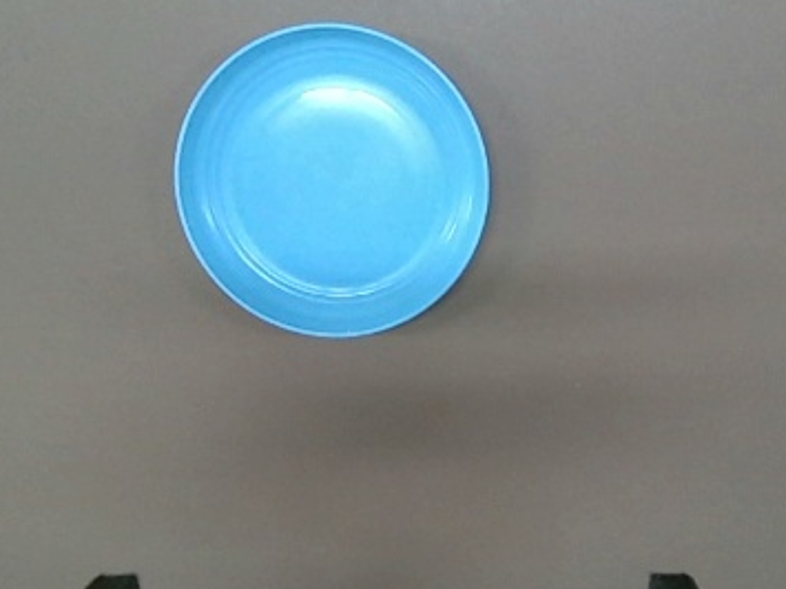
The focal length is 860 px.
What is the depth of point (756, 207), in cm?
56.1
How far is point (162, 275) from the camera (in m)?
0.574
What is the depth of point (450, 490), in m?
0.604
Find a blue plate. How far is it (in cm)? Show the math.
Position in the image: (328, 160)
Opposite edges: (176, 180), (488, 180)
Span in the image = 488 − 176 = 312 px
Real span ≈ 19.7 cm
Depth = focal length × real span ÷ span in the image = 860 × 19.7 ÷ 312 = 54.3 cm
